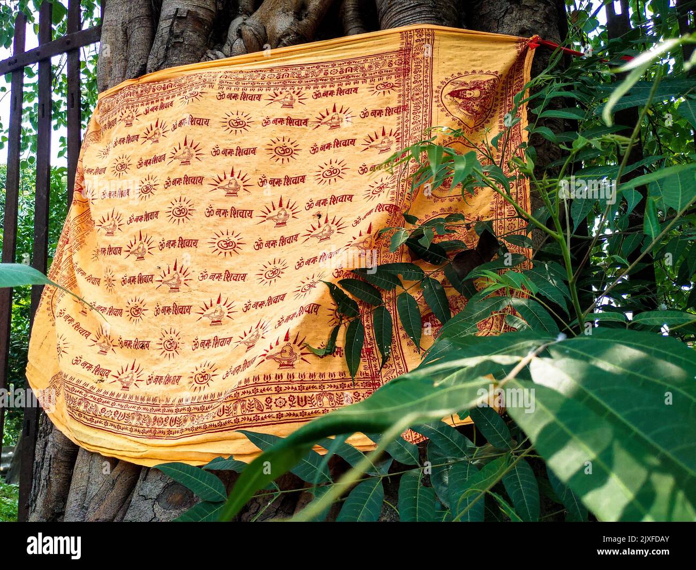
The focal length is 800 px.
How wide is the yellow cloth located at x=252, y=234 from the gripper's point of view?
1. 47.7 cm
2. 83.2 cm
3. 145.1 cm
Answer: 2
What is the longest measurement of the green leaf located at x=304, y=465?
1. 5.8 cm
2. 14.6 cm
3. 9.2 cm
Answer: 2
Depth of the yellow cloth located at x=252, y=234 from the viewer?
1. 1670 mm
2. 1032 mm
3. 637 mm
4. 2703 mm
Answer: 1
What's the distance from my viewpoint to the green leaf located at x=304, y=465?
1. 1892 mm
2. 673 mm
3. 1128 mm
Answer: 3
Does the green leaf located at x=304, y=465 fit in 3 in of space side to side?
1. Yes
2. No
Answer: 1
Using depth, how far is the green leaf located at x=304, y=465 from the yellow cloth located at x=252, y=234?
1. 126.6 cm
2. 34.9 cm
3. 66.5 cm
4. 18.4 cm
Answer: 3
